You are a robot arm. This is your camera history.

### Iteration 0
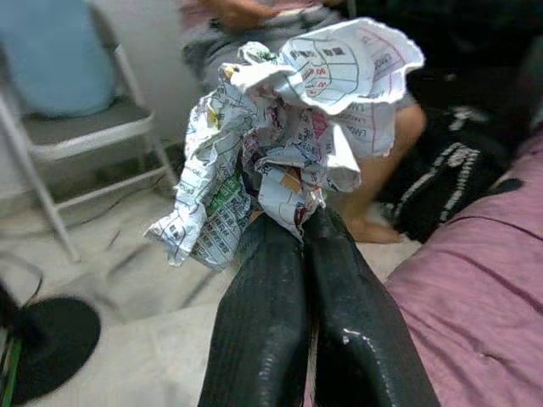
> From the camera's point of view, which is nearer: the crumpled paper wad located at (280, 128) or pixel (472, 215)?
the crumpled paper wad located at (280, 128)
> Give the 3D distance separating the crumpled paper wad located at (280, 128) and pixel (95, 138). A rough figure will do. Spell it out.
one hundred five centimetres
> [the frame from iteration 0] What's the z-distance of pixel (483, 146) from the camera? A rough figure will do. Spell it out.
eighty-eight centimetres
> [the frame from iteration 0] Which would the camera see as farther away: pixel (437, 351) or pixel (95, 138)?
pixel (95, 138)

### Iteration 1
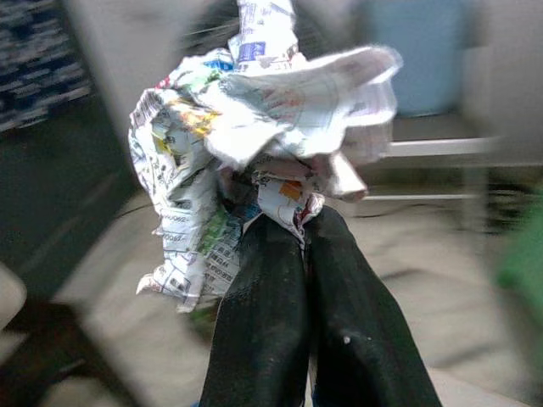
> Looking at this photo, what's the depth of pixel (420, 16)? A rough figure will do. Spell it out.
ninety-three centimetres
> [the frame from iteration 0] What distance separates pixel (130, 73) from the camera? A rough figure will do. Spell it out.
one hundred nineteen centimetres
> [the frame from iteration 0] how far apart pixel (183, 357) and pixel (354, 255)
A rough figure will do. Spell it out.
ninety-two centimetres
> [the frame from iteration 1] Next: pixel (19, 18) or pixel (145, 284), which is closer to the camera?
pixel (145, 284)
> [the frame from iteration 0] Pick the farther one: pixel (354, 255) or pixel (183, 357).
pixel (183, 357)
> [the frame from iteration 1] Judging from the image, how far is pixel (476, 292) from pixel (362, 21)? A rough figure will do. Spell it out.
eighty-two centimetres
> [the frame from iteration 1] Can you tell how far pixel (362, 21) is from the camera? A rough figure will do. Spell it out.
ninety-nine centimetres
